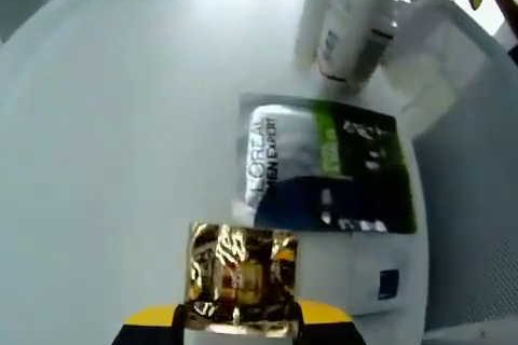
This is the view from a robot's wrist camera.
**What's the minimum gripper opening that fits around the gold foil sachet at (242, 267) (centimetres)?**
Around 6.2 centimeters.

**How far is the gold foil sachet at (242, 267) from me, looking through this camera (centimetres)?**
Around 12.8 centimeters.

